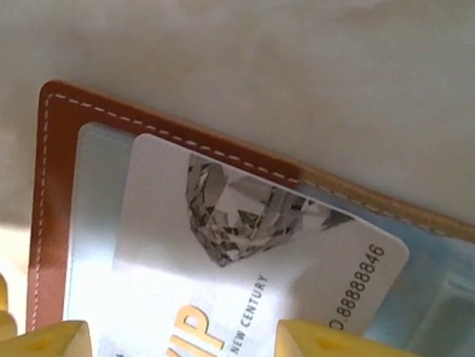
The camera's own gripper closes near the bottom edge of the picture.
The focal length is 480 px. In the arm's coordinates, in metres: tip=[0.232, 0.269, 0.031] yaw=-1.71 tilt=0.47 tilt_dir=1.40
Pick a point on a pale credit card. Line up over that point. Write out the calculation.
Pale credit card: at (226, 253)
Going straight down, the gripper lands at: (210, 300)
Gap right in the picture ≈ 0.003 m
Gap up in the picture ≈ 0.013 m
Picture right, in the arm's axes = (cos(yaw), sin(yaw)) = (cos(-1.71), sin(-1.71)) = (-0.139, -0.990)
Picture up, in the arm's axes = (-sin(yaw), cos(yaw)) = (0.990, -0.139)
Move = gap right * picture right + gap up * picture up = 0.003 * (-0.139, -0.990) + 0.013 * (0.990, -0.139) = (0.012, -0.005) m
Goal = tip + move = (0.232, 0.269) + (0.012, -0.005) = (0.244, 0.264) m
Distance to move = sqrt(0.012^2 + (-0.005)^2) = 0.013 m
Lined up already (within 0.02 m)? 0.013 < 0.02, so yes
